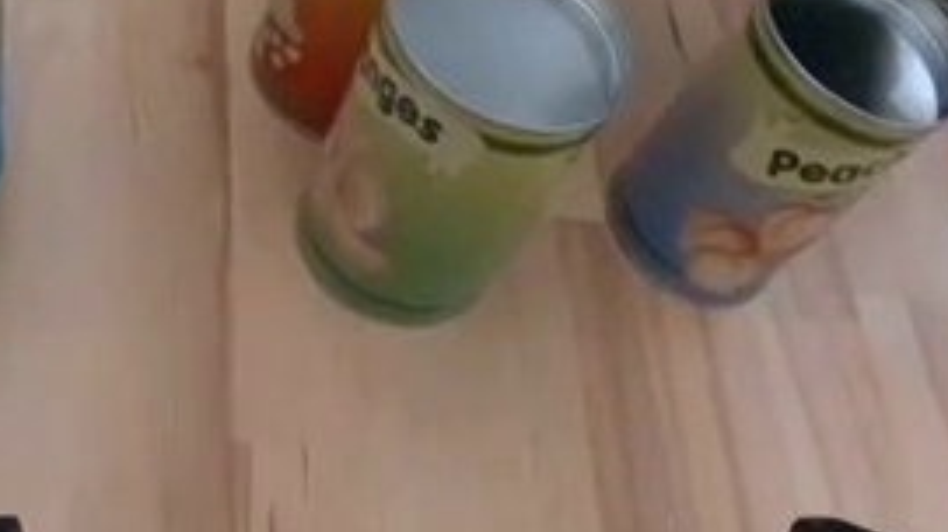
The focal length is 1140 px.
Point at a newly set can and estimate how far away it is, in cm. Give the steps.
Pixel: (491, 71)
Edge pixels: (353, 80), (557, 182)
Size in the image = √((557 − 353)² + (182 − 80)²) = 228 px
Physical size ≈ 5.9 cm
Distance from the camera = focal length × physical size ÷ size in the image = 1140 × 5.9 ÷ 228 = 29.5 cm
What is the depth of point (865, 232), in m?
0.430
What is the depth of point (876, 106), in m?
0.314
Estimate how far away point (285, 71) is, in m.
0.369
